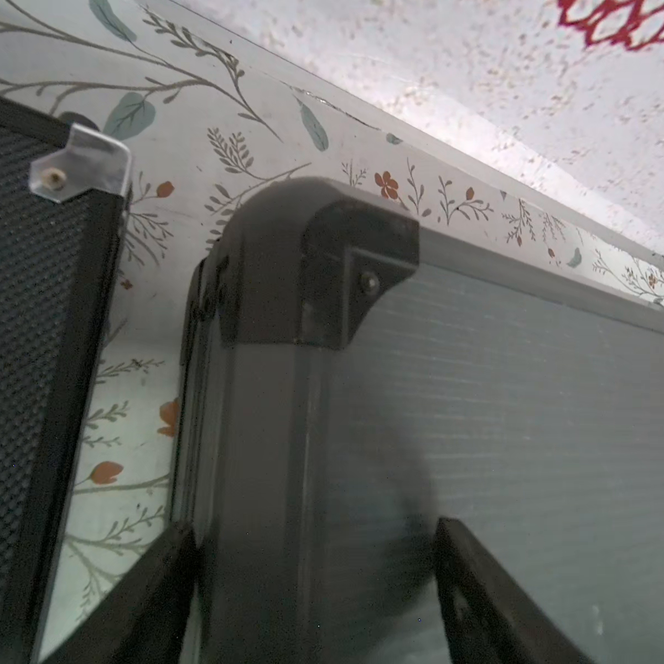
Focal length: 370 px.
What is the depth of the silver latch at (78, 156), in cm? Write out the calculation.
Actual size: about 1.9 cm
Edges: (76, 124), (82, 192)
Apparent size = sqrt((82 - 76)^2 + (192 - 124)^2) = 68 px
Depth = focal length * actual size / apparent size = 370 * 1.9 / 68 = 10.3 cm
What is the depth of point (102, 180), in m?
0.109
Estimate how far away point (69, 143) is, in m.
0.106
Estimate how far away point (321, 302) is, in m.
0.078
